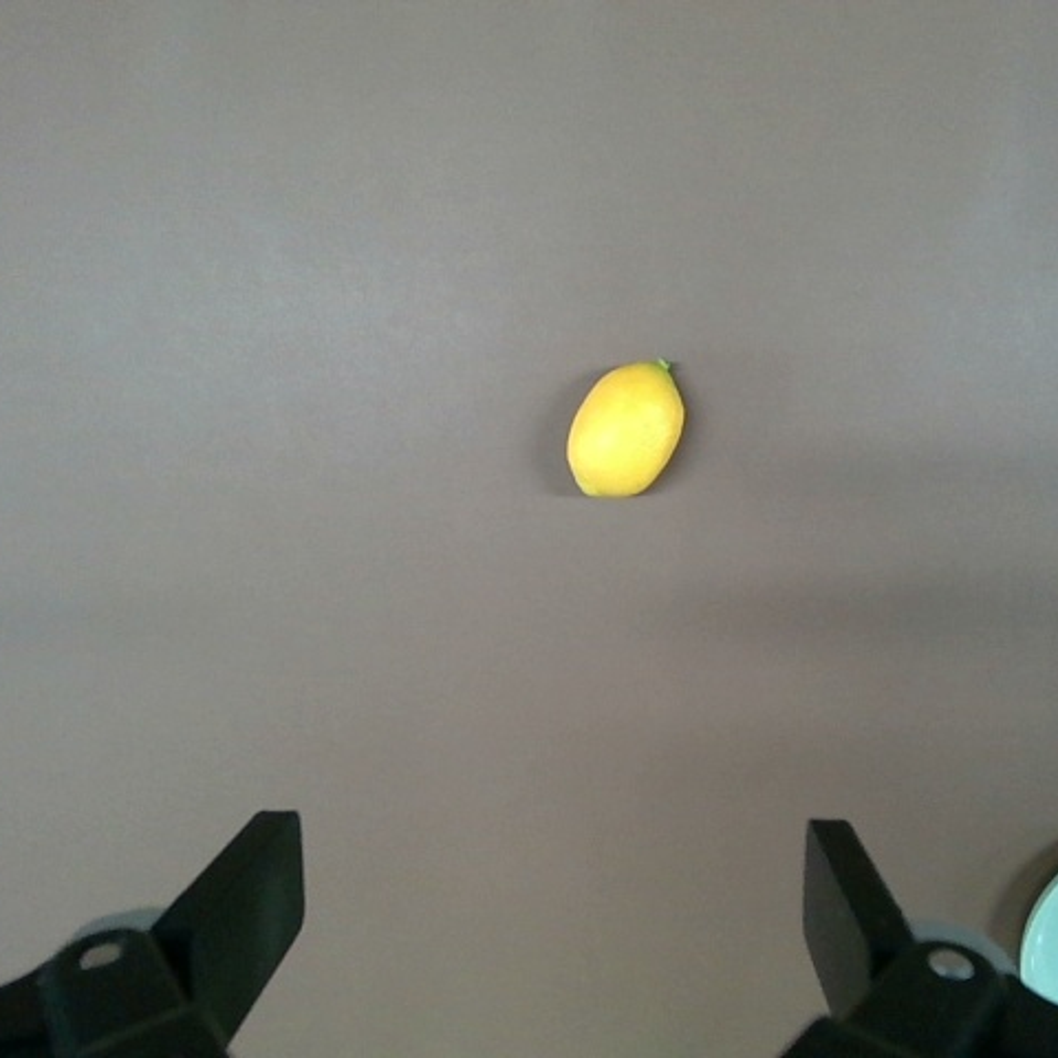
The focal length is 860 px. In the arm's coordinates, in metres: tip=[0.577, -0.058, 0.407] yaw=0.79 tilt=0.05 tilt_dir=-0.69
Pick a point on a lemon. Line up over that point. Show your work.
Lemon: pixel (624, 435)
Where the gripper would land: (590, 548)
Offset right in the picture: about 0.022 m
Offset up in the picture: about 0.076 m
Picture right, in the arm's axes = (cos(yaw), sin(yaw)) = (cos(0.79), sin(0.79)) = (0.704, 0.710)
Picture up, in the arm's axes = (-sin(yaw), cos(yaw)) = (-0.710, 0.704)
Move = offset right * picture right + offset up * picture up = 0.022 * (0.704, 0.710) + 0.076 * (-0.710, 0.704) = (-0.038, 0.069) m
New position = tip + move = (0.577, -0.058) + (-0.038, 0.069) = (0.539, 0.011) m
Distance to move = sqrt((-0.038)^2 + 0.069^2) = 0.079 m
Lined up already (within 0.02 m)? 0.079 >= 0.02, so no
